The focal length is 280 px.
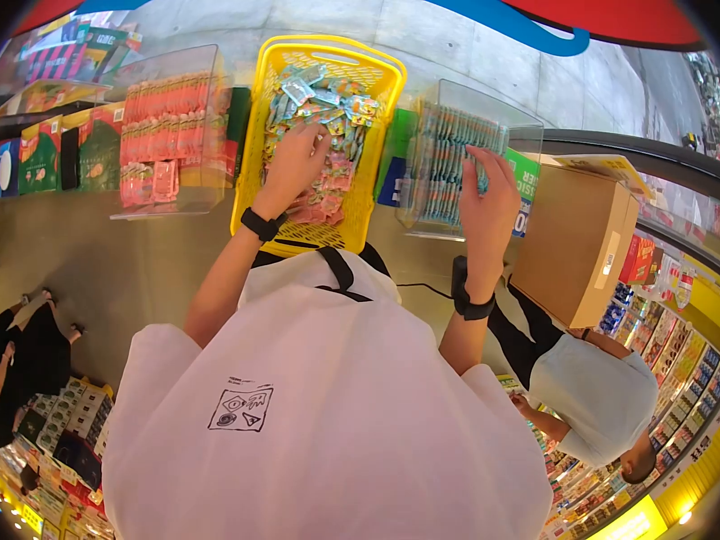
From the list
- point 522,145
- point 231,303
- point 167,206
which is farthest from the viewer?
point 522,145

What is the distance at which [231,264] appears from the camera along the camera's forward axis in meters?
0.356

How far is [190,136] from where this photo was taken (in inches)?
15.52

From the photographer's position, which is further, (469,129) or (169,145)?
(469,129)

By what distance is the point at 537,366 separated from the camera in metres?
1.014

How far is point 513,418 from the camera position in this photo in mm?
253

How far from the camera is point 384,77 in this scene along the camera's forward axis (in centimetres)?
54.1

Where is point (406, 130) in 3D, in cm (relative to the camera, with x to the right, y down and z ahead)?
(9.7, -29.1, 52.0)

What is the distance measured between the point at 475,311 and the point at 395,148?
369mm

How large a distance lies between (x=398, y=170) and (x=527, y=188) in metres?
0.378

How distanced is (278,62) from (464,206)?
1.743 ft

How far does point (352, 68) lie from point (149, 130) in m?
0.466

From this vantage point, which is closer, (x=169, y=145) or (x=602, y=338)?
(x=169, y=145)

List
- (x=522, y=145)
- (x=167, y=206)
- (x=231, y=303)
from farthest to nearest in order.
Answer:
(x=522, y=145)
(x=167, y=206)
(x=231, y=303)

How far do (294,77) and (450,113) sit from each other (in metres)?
0.371

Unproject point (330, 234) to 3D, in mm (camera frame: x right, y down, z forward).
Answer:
(-78, -93, 720)

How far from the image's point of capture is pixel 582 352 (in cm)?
88.7

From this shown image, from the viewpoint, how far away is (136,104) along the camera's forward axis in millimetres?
331

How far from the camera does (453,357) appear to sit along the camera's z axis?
0.414 meters

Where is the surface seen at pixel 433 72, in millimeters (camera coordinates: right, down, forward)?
(389, -1050, 1153)

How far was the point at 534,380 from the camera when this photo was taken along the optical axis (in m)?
0.992

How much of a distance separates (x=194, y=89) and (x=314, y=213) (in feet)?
1.587
